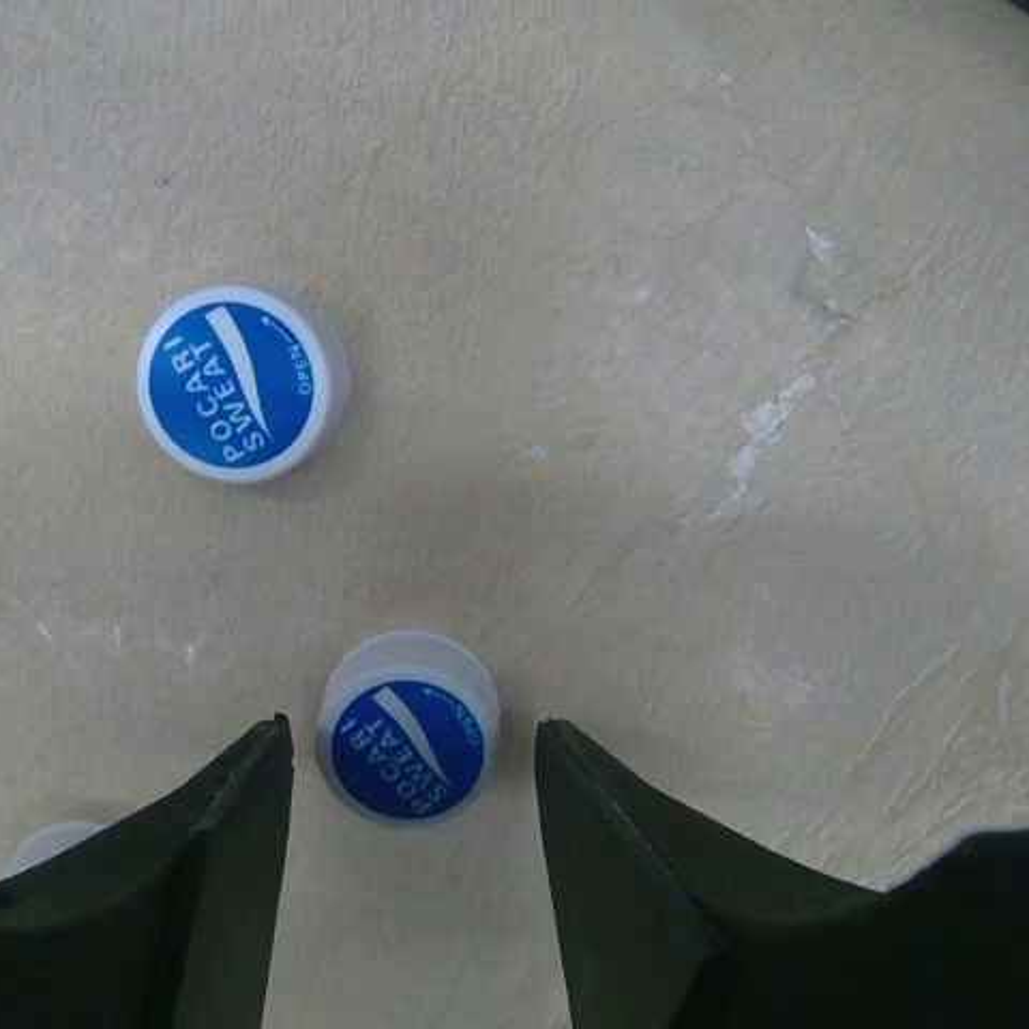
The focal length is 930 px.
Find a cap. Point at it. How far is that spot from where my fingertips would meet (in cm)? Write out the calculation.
Where the fingertips would meet: pixel (413, 755), depth ≈ 14.6 cm
Cap: pixel (243, 363), depth ≈ 13.5 cm
Forward = object depth − fingertip depth = 13.5 − 14.6 = -1.1 cm
Right of the fingertips ≈ -2.4 cm
Down from the fingertips ≈ -5.9 cm
Straight-line distance = √(forward² + right² + down²) = √((-1.1)² + (-2.4)² + (-5.9)²) = 6.5 cm
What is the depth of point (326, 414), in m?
0.137
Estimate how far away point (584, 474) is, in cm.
15.2
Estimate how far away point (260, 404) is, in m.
0.136
